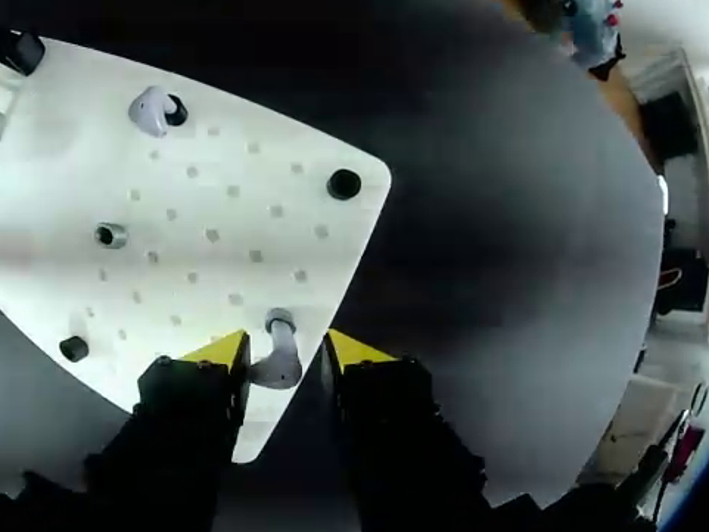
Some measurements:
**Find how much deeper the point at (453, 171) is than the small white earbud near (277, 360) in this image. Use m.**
0.056

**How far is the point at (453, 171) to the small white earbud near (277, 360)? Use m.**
0.121

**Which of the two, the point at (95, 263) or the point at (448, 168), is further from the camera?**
point at (448, 168)

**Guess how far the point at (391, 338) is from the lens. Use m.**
0.145

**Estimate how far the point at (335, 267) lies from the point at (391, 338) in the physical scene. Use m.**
0.045

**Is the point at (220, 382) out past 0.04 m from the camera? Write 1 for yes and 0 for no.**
1

